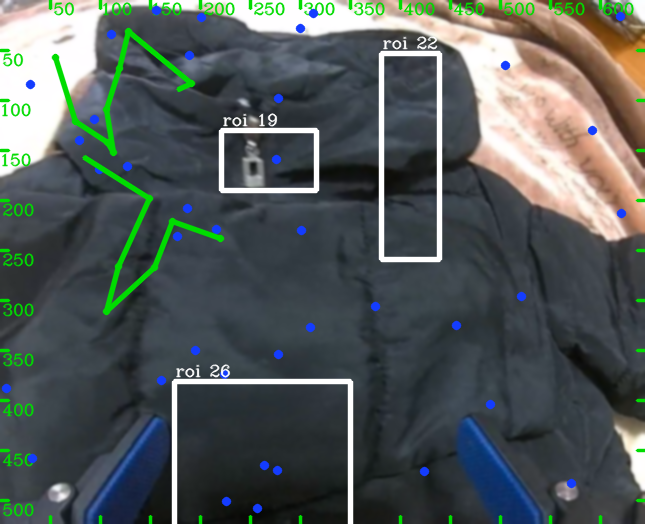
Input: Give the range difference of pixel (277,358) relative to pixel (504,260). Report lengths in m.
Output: -0.084 m
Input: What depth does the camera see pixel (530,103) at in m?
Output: 0.458 m
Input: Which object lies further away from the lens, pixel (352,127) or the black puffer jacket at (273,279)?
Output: pixel (352,127)
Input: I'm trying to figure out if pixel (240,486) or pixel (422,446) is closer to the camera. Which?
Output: pixel (240,486)
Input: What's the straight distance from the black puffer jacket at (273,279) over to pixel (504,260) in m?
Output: 0.156 m
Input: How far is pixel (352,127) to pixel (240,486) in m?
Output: 0.203 m
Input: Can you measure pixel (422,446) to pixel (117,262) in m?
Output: 0.156 m
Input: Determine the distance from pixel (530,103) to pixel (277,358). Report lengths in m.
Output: 0.566 m
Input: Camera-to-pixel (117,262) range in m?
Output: 0.127 m
